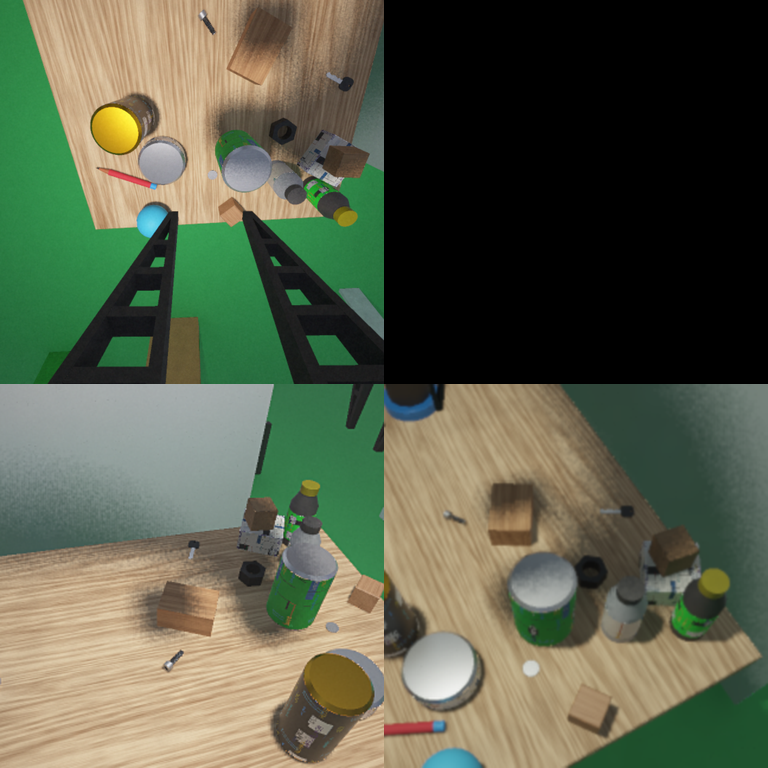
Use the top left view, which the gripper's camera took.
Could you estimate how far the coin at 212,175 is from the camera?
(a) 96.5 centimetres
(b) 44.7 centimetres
(b)
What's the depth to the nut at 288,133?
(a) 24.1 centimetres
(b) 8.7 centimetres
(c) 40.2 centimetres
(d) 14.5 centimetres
(c)
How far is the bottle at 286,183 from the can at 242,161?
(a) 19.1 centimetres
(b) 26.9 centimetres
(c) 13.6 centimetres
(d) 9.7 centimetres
(d)
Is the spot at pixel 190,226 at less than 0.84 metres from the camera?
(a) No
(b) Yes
(a)
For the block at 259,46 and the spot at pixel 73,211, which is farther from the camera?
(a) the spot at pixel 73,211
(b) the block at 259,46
(a)
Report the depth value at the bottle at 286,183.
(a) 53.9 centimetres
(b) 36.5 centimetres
(b)
